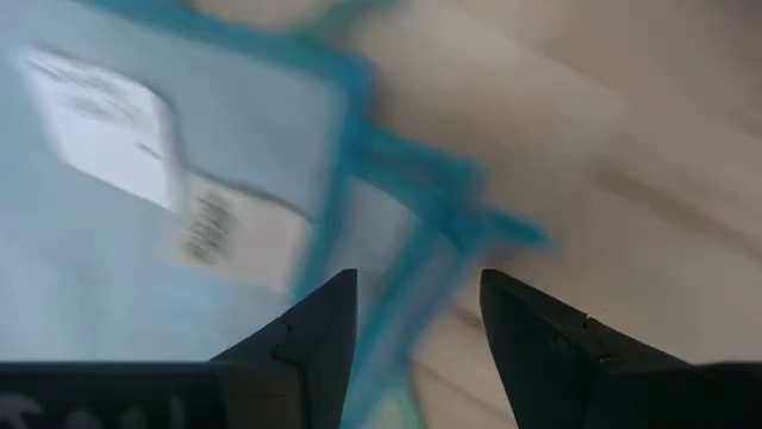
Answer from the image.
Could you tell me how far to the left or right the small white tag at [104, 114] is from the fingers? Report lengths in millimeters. Left: 108 mm.
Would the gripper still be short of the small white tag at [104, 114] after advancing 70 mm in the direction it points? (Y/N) N.
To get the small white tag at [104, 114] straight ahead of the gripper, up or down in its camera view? Up.
